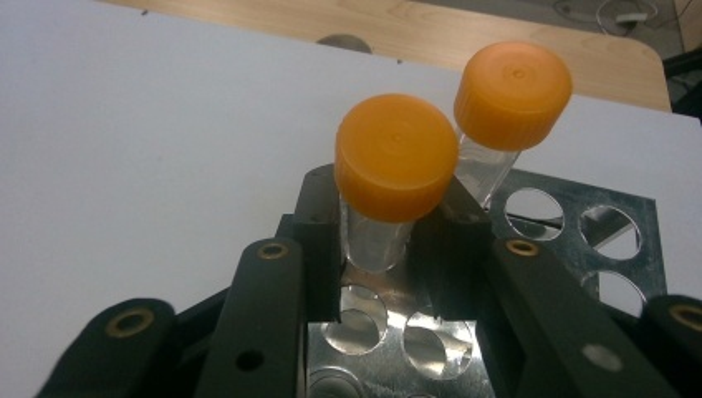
Side to side, the width of the orange cap @ <396, 136> is about 19mm.
